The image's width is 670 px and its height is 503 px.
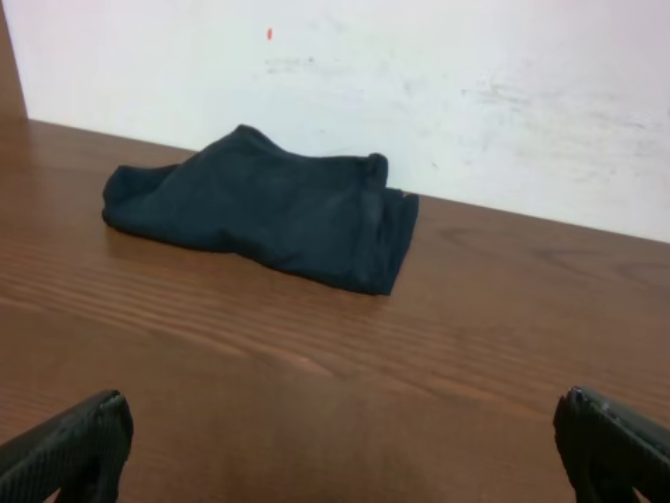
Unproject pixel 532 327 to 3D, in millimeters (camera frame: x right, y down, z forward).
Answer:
(176, 68, 398)

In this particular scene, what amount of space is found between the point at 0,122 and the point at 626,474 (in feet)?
2.50

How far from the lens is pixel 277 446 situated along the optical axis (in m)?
0.27

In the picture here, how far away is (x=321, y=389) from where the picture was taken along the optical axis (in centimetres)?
31.2

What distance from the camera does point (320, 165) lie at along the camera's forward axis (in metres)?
0.55

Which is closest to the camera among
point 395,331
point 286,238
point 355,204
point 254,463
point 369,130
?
point 254,463

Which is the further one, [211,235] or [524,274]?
[524,274]

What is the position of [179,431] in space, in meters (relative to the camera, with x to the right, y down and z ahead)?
(-0.093, 0.108, 0.273)

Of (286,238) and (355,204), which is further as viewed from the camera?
(355,204)

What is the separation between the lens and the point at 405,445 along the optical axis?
0.28 m

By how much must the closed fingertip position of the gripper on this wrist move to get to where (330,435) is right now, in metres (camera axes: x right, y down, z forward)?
(-0.004, 0.081, 0.188)

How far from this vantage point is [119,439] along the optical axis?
0.09 metres

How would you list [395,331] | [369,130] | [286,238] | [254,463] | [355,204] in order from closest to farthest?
[254,463] < [395,331] < [286,238] < [355,204] < [369,130]

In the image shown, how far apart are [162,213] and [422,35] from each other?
344mm

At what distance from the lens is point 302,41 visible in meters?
0.53

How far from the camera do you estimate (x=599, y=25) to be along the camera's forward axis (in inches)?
18.72

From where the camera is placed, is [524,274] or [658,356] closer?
[658,356]

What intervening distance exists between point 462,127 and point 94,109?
49.4 centimetres

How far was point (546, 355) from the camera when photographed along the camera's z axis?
37.0 centimetres

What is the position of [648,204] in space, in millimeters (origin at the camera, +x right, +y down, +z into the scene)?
(396, -59, 560)

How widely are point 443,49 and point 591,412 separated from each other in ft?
1.67

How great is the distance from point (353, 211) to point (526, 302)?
7.46 inches

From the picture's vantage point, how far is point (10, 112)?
0.62 metres

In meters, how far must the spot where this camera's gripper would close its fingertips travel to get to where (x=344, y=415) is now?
0.21

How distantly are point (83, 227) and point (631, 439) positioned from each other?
18.73 inches

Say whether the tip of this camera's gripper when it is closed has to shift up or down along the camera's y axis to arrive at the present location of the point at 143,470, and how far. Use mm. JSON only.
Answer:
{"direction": "down", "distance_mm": 86}

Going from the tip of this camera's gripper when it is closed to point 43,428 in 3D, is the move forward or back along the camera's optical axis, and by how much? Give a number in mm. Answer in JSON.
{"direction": "back", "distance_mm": 21}
